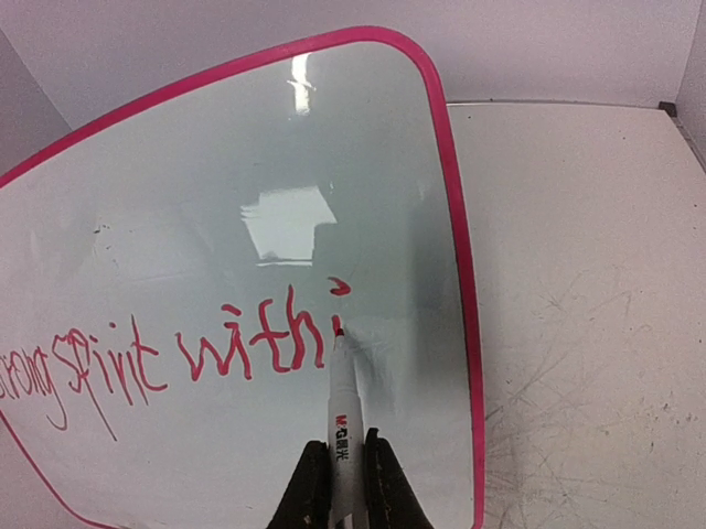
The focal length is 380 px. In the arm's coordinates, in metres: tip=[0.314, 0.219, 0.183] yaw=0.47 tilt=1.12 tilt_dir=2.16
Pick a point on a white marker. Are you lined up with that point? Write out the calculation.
White marker: at (346, 435)
Where the gripper would land if lowered vertically: (353, 454)
Gap right in the image ≈ 0.000 m
Gap up in the image ≈ 0.003 m
Image right, in the arm's axes = (cos(yaw), sin(yaw)) = (cos(0.47), sin(0.47)) = (0.892, 0.453)
Image up, in the arm's axes = (-sin(yaw), cos(yaw)) = (-0.453, 0.892)
Move = gap right × image right + gap up × image up = 0.000 × (0.892, 0.453) + 0.003 × (-0.453, 0.892) = (-0.001, 0.003) m
Target = tip + move = (0.314, 0.219) + (-0.001, 0.003) = (0.313, 0.222) m
Distance to move = √((-0.001)² + 0.003²) = 0.003 m
Lined up (within 0.02 m)? 0.003 < 0.02, so yes
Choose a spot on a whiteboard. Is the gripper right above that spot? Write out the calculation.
Whiteboard: at (194, 239)
Where the gripper would land if lowered vertically: (353, 454)
Gap right in the image ≈ -0.064 m
Gap up in the image ≈ 0.082 m
Image right, in the arm's axes = (cos(yaw), sin(yaw)) = (cos(0.47), sin(0.47)) = (0.892, 0.453)
Image up, in the arm's axes = (-sin(yaw), cos(yaw)) = (-0.453, 0.892)
Move = gap right × image right + gap up × image up = -0.064 × (0.892, 0.453) + 0.082 × (-0.453, 0.892) = (-0.094, 0.044) m
Target = tip + move = (0.314, 0.219) + (-0.094, 0.044) = (0.220, 0.263) m
Distance to move = √((-0.094)² + 0.044²) = 0.104 m
Lined up (within 0.02 m)? 0.104 ≥ 0.02, so no
